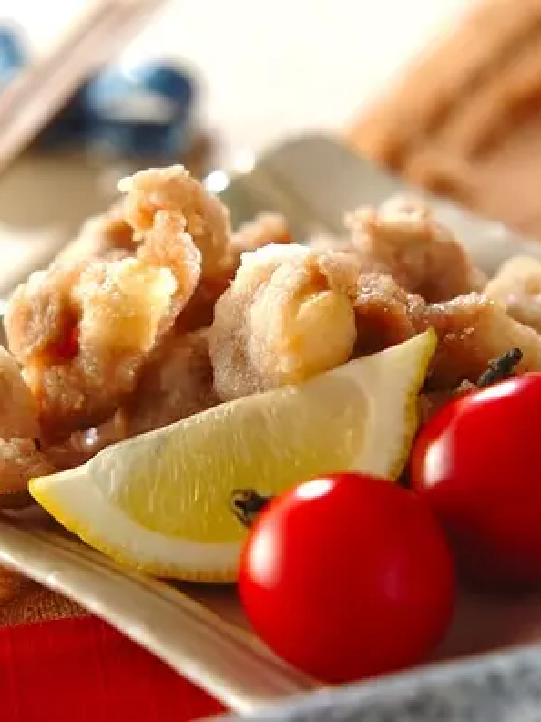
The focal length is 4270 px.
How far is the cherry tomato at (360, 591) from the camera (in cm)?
60.0
